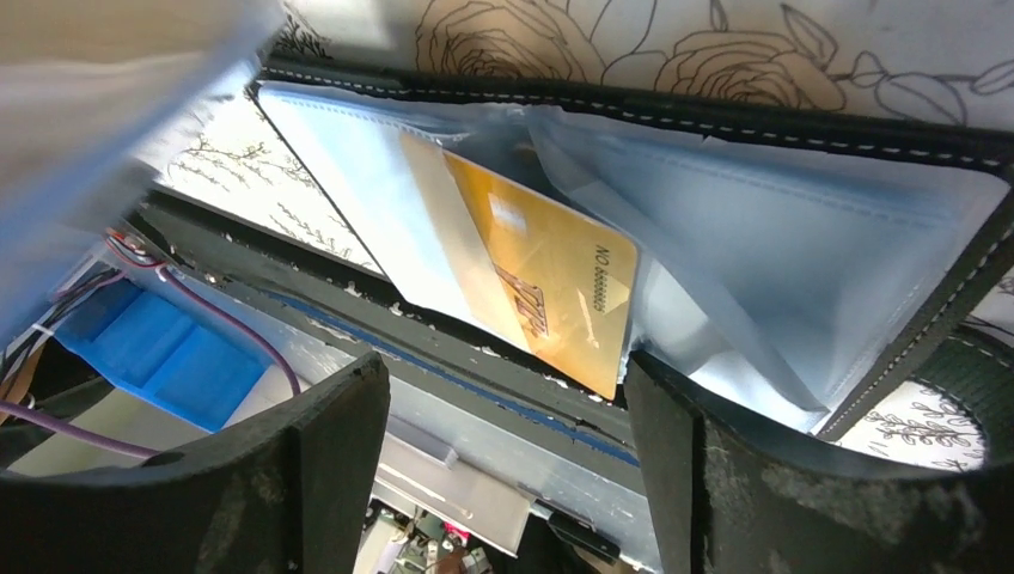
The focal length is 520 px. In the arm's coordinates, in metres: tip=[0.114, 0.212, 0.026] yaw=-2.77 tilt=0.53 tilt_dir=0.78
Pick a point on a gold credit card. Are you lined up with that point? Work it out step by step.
Gold credit card: at (557, 260)
Where the gripper would land: (523, 331)
Gap right in the image ≈ 0.008 m
Gap up in the image ≈ 0.045 m
Image right, in the arm's axes = (cos(yaw), sin(yaw)) = (cos(-2.77), sin(-2.77)) = (-0.932, -0.363)
Image up, in the arm's axes = (-sin(yaw), cos(yaw)) = (0.363, -0.932)
Move = gap right × image right + gap up × image up = 0.008 × (-0.932, -0.363) + 0.045 × (0.363, -0.932) = (0.009, -0.045) m
Target = tip + move = (0.114, 0.212) + (0.009, -0.045) = (0.123, 0.167) m
Distance to move = √(0.009² + (-0.045)²) = 0.046 m
Lined up (within 0.02 m)? 0.046 ≥ 0.02, so no
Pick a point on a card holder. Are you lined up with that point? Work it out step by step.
Card holder: at (914, 144)
Where the gripper would land: (523, 331)
Gap right in the image ≈ 0.051 m
Gap up in the image ≈ 0.090 m
Image right, in the arm's axes = (cos(yaw), sin(yaw)) = (cos(-2.77), sin(-2.77)) = (-0.932, -0.363)
Image up, in the arm's axes = (-sin(yaw), cos(yaw)) = (0.363, -0.932)
Move = gap right × image right + gap up × image up = 0.051 × (-0.932, -0.363) + 0.090 × (0.363, -0.932) = (-0.015, -0.102) m
Target = tip + move = (0.114, 0.212) + (-0.015, -0.102) = (0.099, 0.110) m
Distance to move = √((-0.015)² + (-0.102)²) = 0.103 m
Lined up (within 0.02 m)? 0.103 ≥ 0.02, so no
